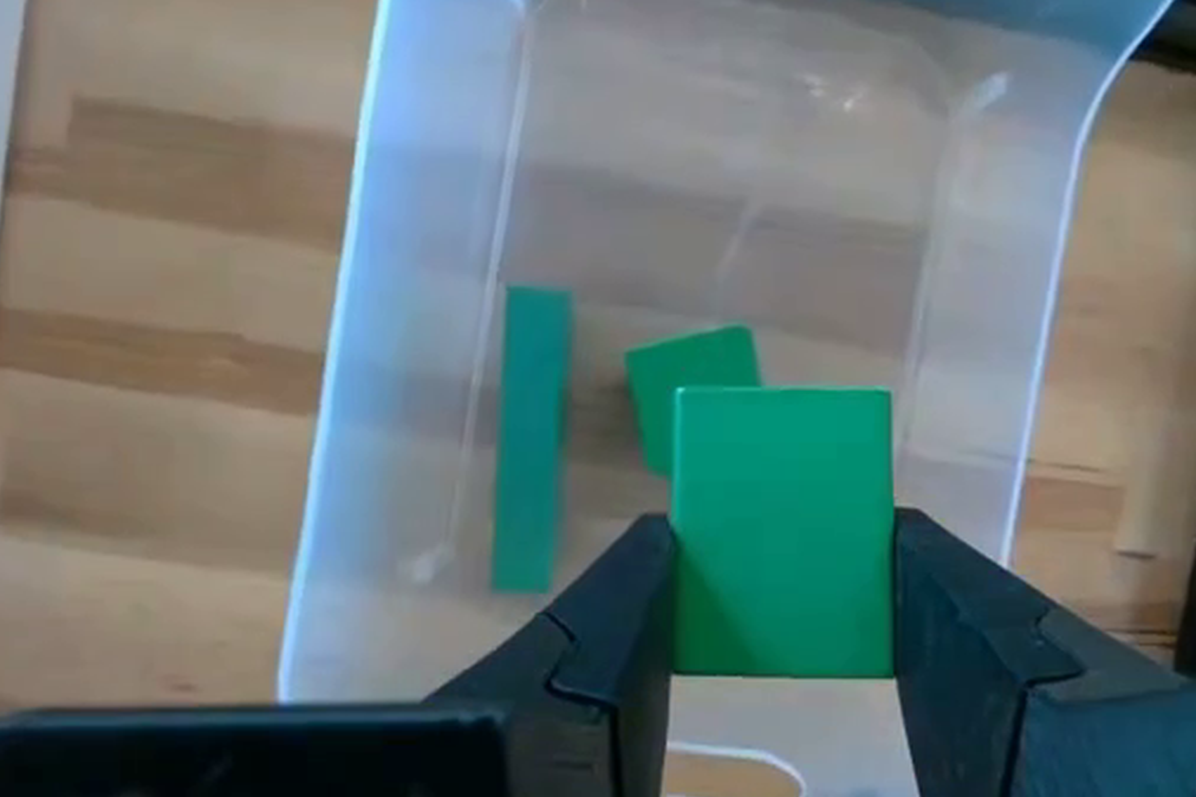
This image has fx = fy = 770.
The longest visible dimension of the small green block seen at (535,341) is 7.3 centimeters.
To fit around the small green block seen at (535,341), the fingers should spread 1.5 centimeters.
